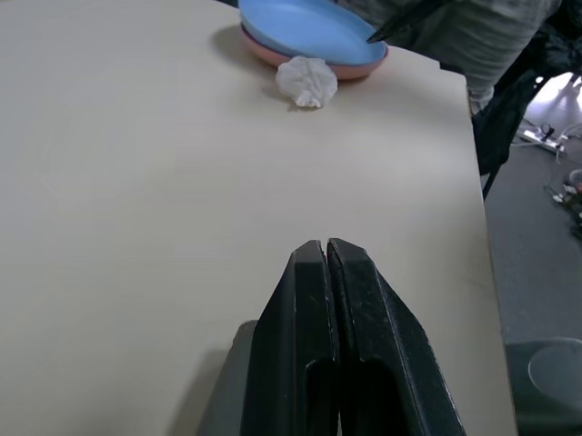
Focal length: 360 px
Operator: The salmon-pink plate at (274, 53) vs the spot at pixel (511, 120), which is nearer the lens?
Robot: salmon-pink plate at (274, 53)
Operator: Work out how much farther the spot at pixel (258, 74) lies from the camera than the spot at pixel (324, 134) does. Use millimeters. A rough figure will do.
Robot: 69
Operator: Which is farther out, the spot at pixel (506, 391) or the spot at pixel (269, 119)?
Robot: spot at pixel (269, 119)
Operator: Determine the distance from the spot at pixel (269, 119) to the salmon-pink plate at (274, 53). Use millimeters. A rough figure will do.
Robot: 102
Operator: What's the distance to the spot at pixel (480, 332) from the camera position? Use millimeters. A rough figure will do.
Robot: 202
Operator: Work out how far the spot at pixel (451, 98) is from the camera's viewpoint. Use millimeters. A rough figure will do.
Robot: 439
